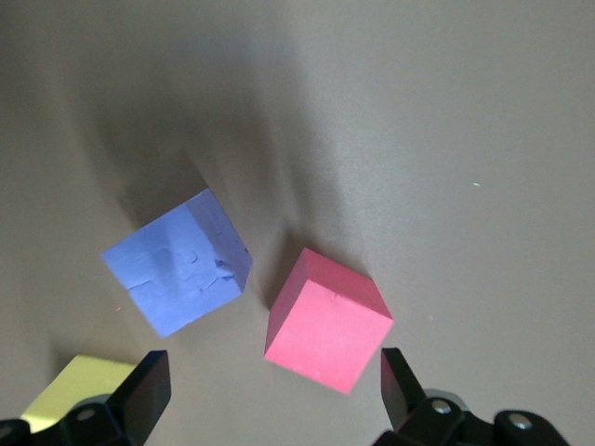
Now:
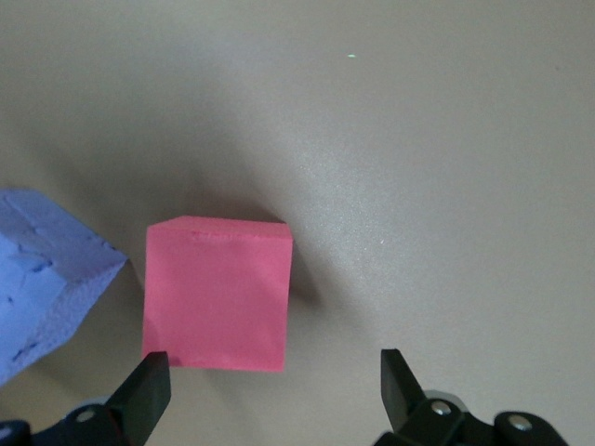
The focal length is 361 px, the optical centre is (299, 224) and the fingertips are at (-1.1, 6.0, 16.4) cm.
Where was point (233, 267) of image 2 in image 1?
[349, 324]
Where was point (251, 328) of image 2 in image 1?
[341, 362]
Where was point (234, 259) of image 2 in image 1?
[351, 319]
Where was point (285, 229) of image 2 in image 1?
[386, 307]
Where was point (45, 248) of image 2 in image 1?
[228, 258]
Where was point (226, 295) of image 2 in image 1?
[336, 338]
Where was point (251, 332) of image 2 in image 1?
[340, 364]
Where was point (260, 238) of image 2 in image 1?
[374, 312]
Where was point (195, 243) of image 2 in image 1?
[332, 301]
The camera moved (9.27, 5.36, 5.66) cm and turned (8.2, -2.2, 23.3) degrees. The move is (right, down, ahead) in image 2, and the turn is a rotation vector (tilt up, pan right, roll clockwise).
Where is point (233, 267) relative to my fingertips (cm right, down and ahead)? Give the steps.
Same point in image 1: (349, 324)
Lens distortion: small
With the camera's turn undone = (349, 324) rotated by (-8.2, 2.2, -23.3) degrees = (414, 349)
Parallax in x = 414 − 233 = 181 px
Pixels from centre = 414 − 299 = 115 px
Depth = (focal length × move right − pixels from centre × move ahead) / parallax = (361 × 9.27 − 115 × 5.66) / 181 = (3346.47 − 650.9) / 181 = 2695.57 / 181 = 14.9 cm
Right of the camera = (x − centre x) × depth / focal length = (233 − 299) × 14.9 / 361 = -2.7 cm
Down from the camera = (y − centre y) × depth / focal length = (267 − 224) × 14.9 / 361 = 1.8 cm
From the fingertips = (right, down, depth) − fingertips = (-2.7, 1.8, 14.9) − (-1.1, 6.0, 16.4) = (-1.6, -4.2, -1.5) cm
Would closing now pinch that exact spot? no
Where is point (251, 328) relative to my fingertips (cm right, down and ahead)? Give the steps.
Same point in image 1: (341, 362)
Lens distortion: small
With the camera's turn undone = (341, 362) rotated by (-8.2, 2.2, -23.3) degrees = (424, 391)
Parallax in x = 424 − 251 = 173 px
Pixels from centre = 424 − 299 = 125 px
Depth = (focal length × move right − pixels from centre × move ahead) / parallax = (361 × 9.27 − 125 × 5.66) / 173 = (3346.47 − 707.5) / 173 = 2638.97 / 173 = 15.3 cm
Right of the camera = (x − centre x) × depth / focal length = (251 − 299) × 15.3 / 361 = -2.0 cm
Down from the camera = (y − centre y) × depth / focal length = (328 − 224) × 15.3 / 361 = 4.4 cm
From the fingertips = (right, down, depth) − fingertips = (-2.0, 4.4, 15.3) − (-1.1, 6.0, 16.4) = (-0.9, -1.6, -1.1) cm
Would closing now pinch that exact spot? maybe
